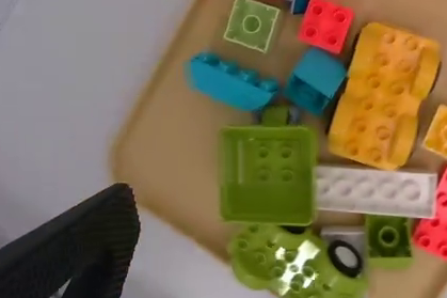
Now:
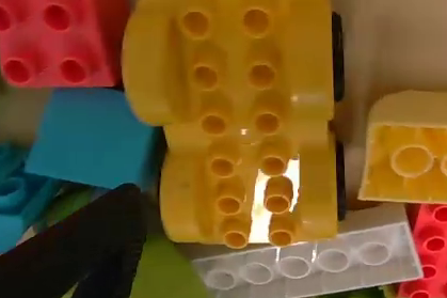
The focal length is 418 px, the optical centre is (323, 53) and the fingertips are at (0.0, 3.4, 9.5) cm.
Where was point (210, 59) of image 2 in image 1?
[388, 55]
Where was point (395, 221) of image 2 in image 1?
[431, 173]
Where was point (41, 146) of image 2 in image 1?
[303, 64]
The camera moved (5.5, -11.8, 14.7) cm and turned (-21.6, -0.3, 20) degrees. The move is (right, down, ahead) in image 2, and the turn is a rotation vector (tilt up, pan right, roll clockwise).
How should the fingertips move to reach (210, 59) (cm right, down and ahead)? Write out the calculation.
In image 1: (388, 55)
Lens distortion: small
Without the rotation = (388, 55) rotated by (21.6, 0.3, -20) degrees = (363, -133)
Shift in y = -133 - 59 = -192 px
Pixels from centre = -133 - 53 = -186 px
Depth = (focal length * move down - pixels from centre * move ahead) / shift = (418 * (-11.8) - (-186) * 14.7) / (-192) = (-4932.4 - (-2734.2)) / (-192) = -2198.2 / (-192) = 11.4 cm
Right of the camera = (x - centre x) * depth / focal length = (210 - 323) * 11.4 / 418 = -3.1 cm
Down from the camera = (y - centre y) * depth / focal length = (59 - 53) * 11.4 / 418 = 0.2 cm
Offset = (right, down, depth) - fingertips = (-3.1, 0.2, 11.4) - (0.0, 3.4, 9.5) = (-3.1, -3.2, 1.9) cm
Between the fingers? no
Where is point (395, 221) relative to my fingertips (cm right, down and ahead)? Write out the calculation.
In image 1: (431, 173)
Lens distortion: small
Without the rotation = (431, 173) rotated by (21.6, 0.3, -20) degrees = (438, -28)
Shift in y = -28 - 221 = -249 px
Pixels from centre = -28 - 53 = -81 px
Depth = (focal length * move down - pixels from centre * move ahead) / shift = (418 * (-11.8) - (-81) * 14.7) / (-249) = (-4932.4 - (-1190.7)) / (-249) = -3741.7 / (-249) = 15.0 cm
Right of the camera = (x - centre x) * depth / focal length = (395 - 323) * 15.0 / 418 = 2.6 cm
Down from the camera = (y - centre y) * depth / focal length = (221 - 53) * 15.0 / 418 = 6.0 cm
Offset = (right, down, depth) - fingertips = (2.6, 6.0, 15.0) - (0.0, 3.4, 9.5) = (2.6, 2.6, 5.5) cm
Between the fingers? no
